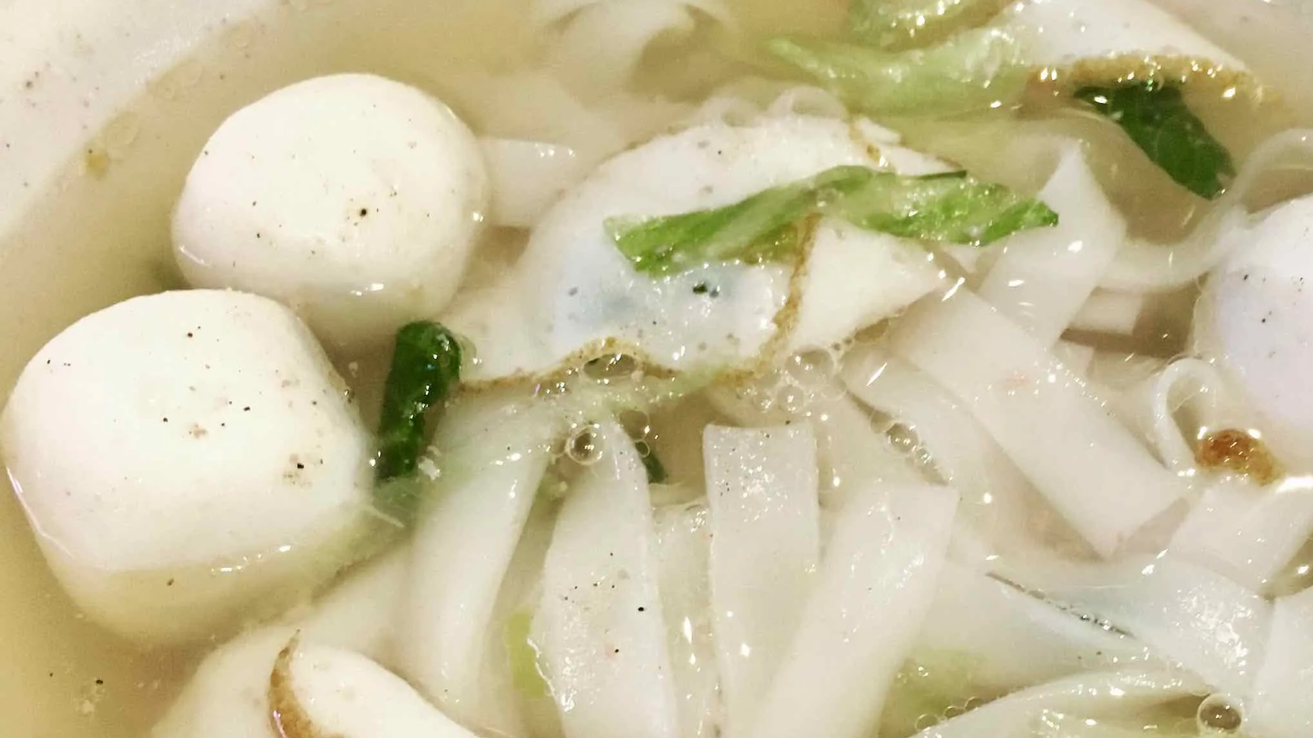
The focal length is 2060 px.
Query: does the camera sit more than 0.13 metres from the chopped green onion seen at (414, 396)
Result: yes
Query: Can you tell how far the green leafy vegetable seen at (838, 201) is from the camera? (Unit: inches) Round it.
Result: Roughly 9 inches.
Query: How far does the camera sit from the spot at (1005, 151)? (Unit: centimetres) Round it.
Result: Close to 24 centimetres.
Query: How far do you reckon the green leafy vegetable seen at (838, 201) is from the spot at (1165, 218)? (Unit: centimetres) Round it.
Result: Roughly 4 centimetres.
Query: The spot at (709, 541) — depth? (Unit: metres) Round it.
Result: The camera is 0.21 metres from the spot at (709, 541).
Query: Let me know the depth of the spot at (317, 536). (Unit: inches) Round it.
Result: The depth is 8 inches.
